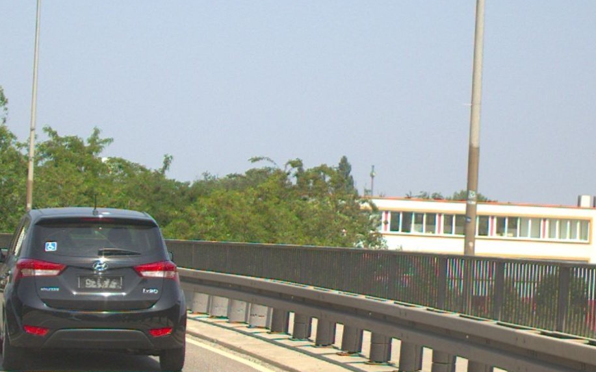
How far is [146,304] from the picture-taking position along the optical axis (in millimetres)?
20617

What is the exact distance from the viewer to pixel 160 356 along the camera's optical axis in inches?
816

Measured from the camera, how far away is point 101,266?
809 inches

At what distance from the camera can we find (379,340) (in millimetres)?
22849

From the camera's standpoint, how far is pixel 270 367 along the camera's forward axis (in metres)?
22.5

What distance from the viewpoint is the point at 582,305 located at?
24828 mm

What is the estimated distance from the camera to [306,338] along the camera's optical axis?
84.8 feet

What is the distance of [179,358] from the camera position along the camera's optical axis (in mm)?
21246

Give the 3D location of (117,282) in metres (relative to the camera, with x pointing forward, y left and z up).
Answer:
(20.58, 1.67, -0.88)

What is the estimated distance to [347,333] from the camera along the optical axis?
2419cm

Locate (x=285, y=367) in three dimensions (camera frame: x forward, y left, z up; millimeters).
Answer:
(22648, 124, -1833)

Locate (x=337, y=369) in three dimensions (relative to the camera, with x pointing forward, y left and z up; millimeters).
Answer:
(21226, -379, -1742)
